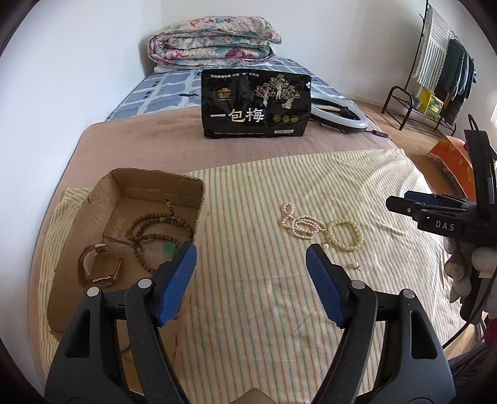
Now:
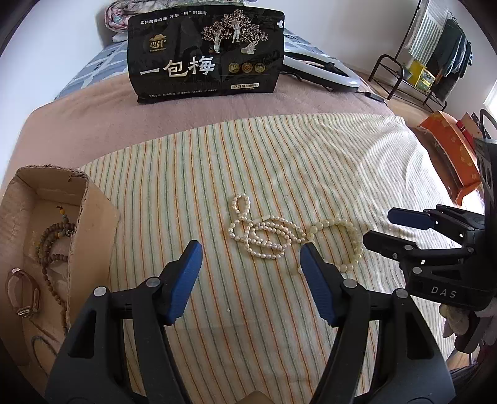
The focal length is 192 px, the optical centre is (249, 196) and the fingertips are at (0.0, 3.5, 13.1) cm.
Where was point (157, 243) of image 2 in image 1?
[237, 228]
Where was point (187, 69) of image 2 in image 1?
[245, 117]
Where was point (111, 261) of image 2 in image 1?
[202, 239]
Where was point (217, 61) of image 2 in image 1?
[265, 113]
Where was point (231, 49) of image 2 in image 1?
[275, 104]
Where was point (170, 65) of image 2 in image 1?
[233, 113]
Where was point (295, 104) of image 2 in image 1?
[318, 145]
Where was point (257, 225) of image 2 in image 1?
[298, 220]
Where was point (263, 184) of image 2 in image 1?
[300, 198]
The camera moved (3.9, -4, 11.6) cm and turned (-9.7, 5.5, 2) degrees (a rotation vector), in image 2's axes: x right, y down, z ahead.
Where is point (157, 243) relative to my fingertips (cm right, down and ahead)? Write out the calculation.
Match in image 1: (237, 228)
Lens distortion: too large to triangulate
Depth by eye ≈ 15.0 cm
Right of the camera ≈ -8.0 cm
Down from the camera ≈ 4.1 cm
From the fingertips = (right, down, depth) − fingertips = (-8.0, 4.1, 15.0) − (0.0, 3.5, 13.1) = (-8.0, 0.6, 1.9) cm
Between the fingers? no
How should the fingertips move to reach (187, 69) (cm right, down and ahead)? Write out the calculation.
Match in image 1: (245, 117)
Lens distortion: too large to triangulate
Depth by eye ≈ 22.3 cm
Right of the camera ≈ -8.9 cm
Down from the camera ≈ -18.4 cm
From the fingertips = (right, down, depth) − fingertips = (-8.9, -18.4, 22.3) − (0.0, 3.5, 13.1) = (-8.9, -21.9, 9.2) cm
Between the fingers? no
